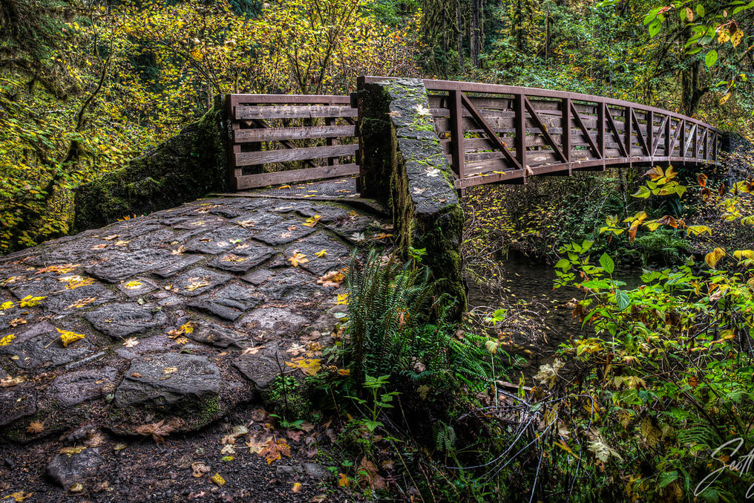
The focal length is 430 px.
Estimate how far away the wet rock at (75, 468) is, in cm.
189.5
